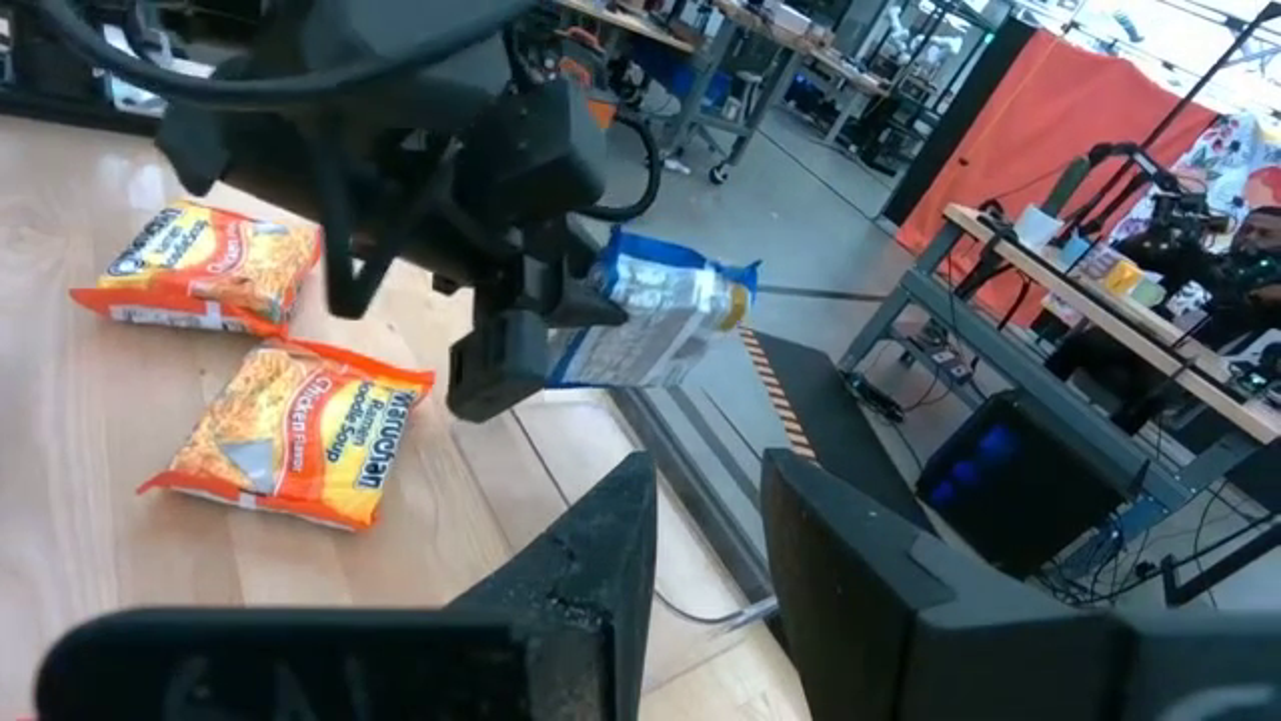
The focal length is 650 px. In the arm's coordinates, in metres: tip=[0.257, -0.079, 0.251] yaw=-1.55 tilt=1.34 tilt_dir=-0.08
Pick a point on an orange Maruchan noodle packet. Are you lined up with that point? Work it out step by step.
Orange Maruchan noodle packet: at (287, 451)
Spot straight below the gripper: below the picture
Gap right in the picture: about -0.122 m
Gap up in the picture: about 0.181 m
Picture right, in the arm's axes = (cos(yaw), sin(yaw)) = (cos(-1.55), sin(-1.55)) = (0.021, -1.000)
Picture up, in the arm's axes = (-sin(yaw), cos(yaw)) = (1.000, 0.021)
Move = gap right * picture right + gap up * picture up = -0.122 * (0.021, -1.000) + 0.181 * (1.000, 0.021) = (0.178, 0.126) m
Goal = tip + move = (0.257, -0.079) + (0.178, 0.126) = (0.435, 0.047) m
Length of the move = sqrt(0.178^2 + 0.126^2) = 0.218 m
Lined up (within 0.02 m)? 0.218 >= 0.02, so no
